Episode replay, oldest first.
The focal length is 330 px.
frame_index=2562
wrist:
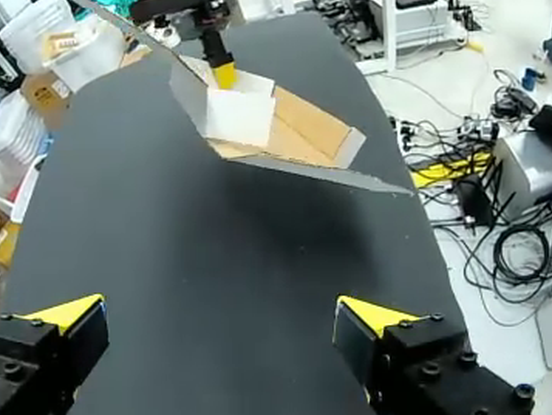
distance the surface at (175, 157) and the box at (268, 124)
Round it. 13 inches
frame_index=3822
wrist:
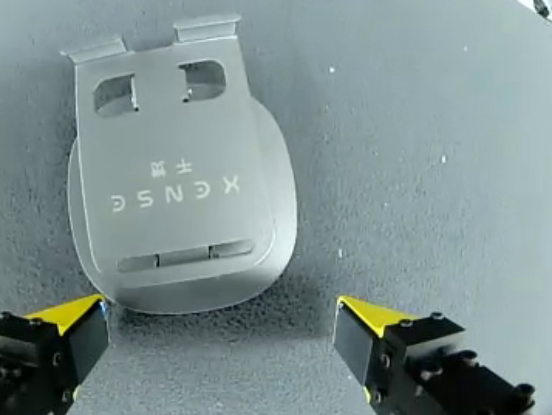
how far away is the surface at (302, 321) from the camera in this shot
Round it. 5 inches
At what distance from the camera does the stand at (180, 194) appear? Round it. 4 inches
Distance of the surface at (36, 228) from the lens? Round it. 4 inches
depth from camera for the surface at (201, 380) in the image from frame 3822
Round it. 4 inches
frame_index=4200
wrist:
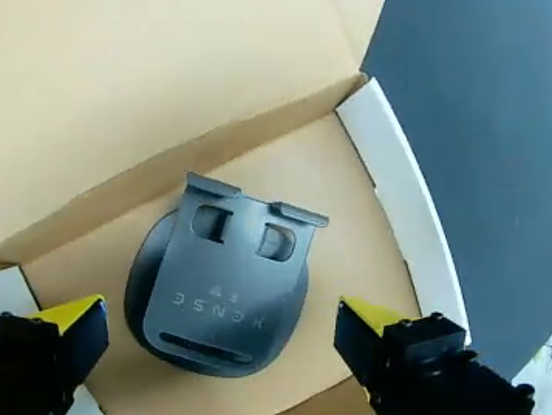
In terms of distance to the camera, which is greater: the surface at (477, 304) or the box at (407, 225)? the surface at (477, 304)
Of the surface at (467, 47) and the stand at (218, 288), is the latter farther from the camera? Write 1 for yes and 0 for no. 0
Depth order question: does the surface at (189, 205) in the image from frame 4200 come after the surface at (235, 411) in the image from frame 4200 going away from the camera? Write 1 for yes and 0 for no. 0
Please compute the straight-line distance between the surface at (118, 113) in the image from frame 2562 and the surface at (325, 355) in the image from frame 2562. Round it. 24 inches
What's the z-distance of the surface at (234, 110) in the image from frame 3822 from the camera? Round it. 4 inches
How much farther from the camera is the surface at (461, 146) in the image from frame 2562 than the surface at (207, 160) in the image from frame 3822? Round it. 46 inches
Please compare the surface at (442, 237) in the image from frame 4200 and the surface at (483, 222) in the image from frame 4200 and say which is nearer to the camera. the surface at (442, 237) in the image from frame 4200
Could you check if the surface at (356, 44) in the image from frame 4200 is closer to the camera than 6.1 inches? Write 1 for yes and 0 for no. 1
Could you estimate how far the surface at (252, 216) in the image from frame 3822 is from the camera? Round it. 4 inches
